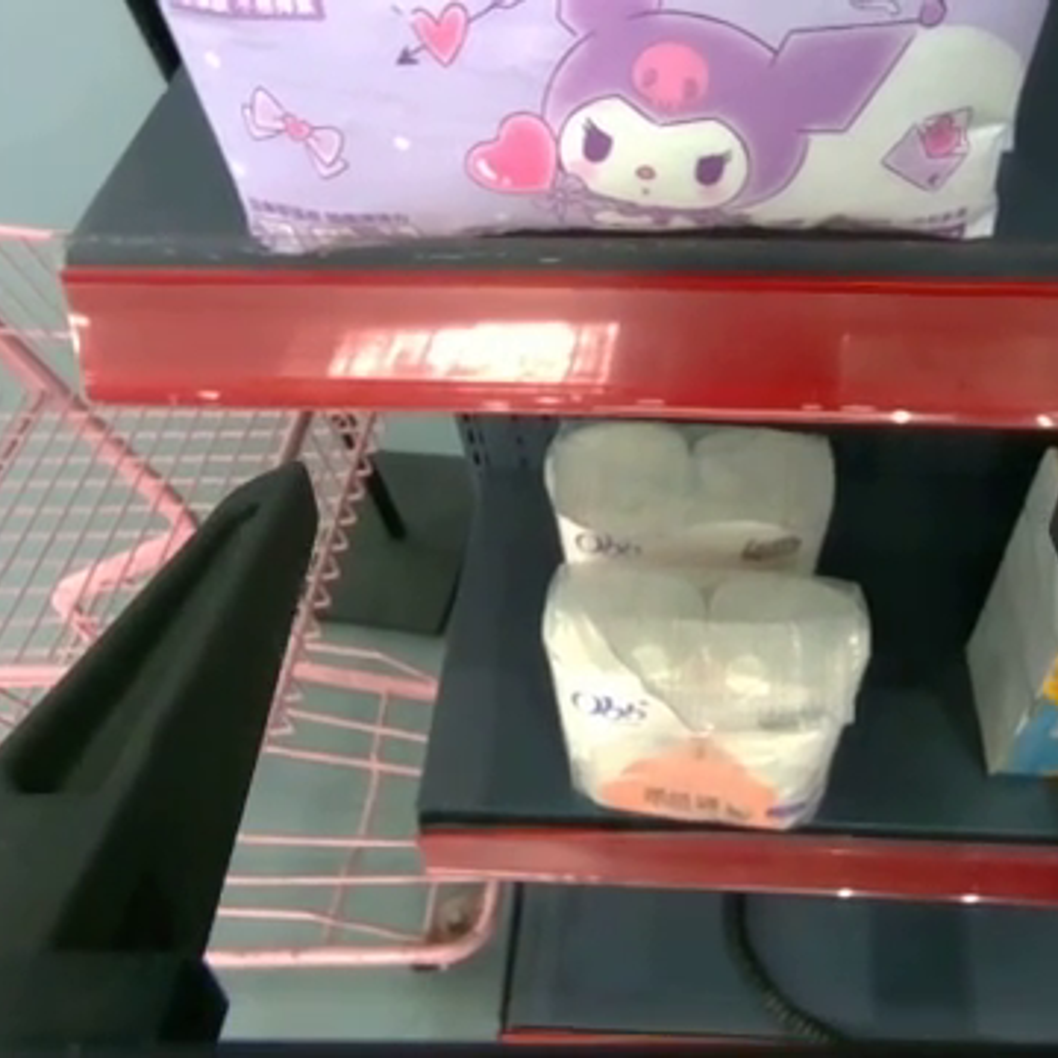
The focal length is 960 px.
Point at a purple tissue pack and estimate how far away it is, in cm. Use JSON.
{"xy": [421, 119], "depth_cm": 21.7}
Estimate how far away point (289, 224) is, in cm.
24.9
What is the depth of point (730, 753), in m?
0.50
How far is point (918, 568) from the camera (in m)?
0.68
